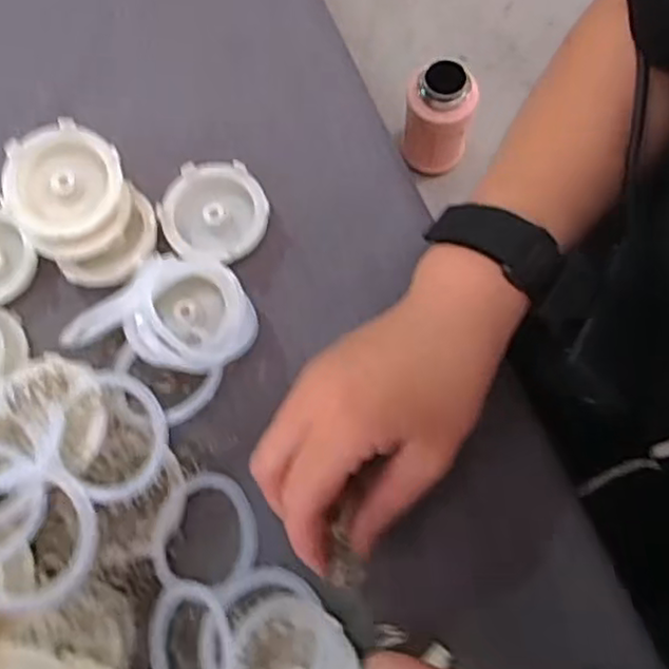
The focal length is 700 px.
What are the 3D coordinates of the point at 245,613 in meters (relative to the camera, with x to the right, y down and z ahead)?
(-0.036, 0.111, 0.311)

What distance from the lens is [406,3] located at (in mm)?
1190

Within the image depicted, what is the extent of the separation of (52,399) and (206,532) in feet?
0.32

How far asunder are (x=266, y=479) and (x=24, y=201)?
0.17 m

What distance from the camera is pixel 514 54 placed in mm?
1139

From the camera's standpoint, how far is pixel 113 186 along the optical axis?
0.34 meters

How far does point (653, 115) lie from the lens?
1.037 feet

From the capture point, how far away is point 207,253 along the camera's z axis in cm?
35.4

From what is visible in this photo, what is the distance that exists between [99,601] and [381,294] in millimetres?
187

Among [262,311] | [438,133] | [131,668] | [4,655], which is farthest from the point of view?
[438,133]

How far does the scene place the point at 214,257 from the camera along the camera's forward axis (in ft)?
1.16

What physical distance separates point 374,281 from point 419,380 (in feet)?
0.31

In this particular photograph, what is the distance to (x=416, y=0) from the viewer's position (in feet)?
3.90

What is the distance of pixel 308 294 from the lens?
0.36 metres

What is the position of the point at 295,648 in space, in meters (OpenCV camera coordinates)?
(-0.017, 0.132, 0.330)

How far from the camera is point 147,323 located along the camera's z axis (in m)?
0.33

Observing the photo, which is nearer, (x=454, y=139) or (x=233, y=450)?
(x=233, y=450)

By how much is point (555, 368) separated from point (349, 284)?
0.11 m

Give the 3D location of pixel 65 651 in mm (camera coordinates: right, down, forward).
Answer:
(-111, 127, 315)

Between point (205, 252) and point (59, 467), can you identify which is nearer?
point (59, 467)

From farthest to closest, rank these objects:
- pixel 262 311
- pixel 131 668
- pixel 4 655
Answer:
pixel 262 311, pixel 131 668, pixel 4 655

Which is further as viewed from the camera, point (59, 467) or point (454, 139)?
point (454, 139)

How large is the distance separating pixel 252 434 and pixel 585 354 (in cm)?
16.2
